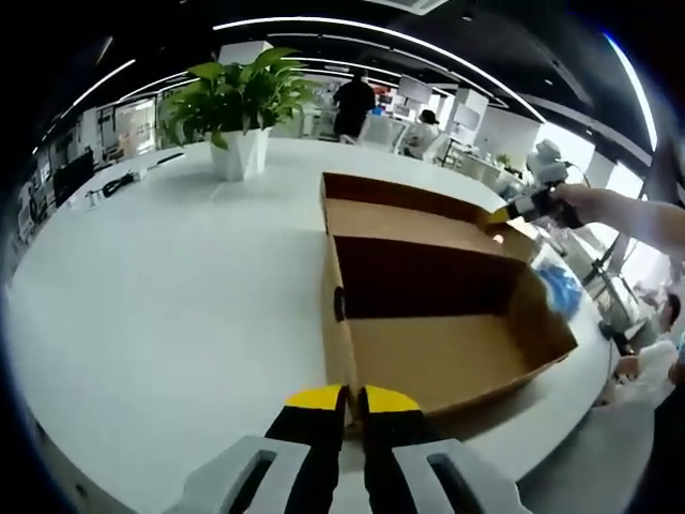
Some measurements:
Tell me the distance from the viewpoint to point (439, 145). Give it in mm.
2216mm
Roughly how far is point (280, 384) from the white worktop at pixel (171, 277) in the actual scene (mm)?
207mm
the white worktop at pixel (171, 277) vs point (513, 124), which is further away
point (513, 124)
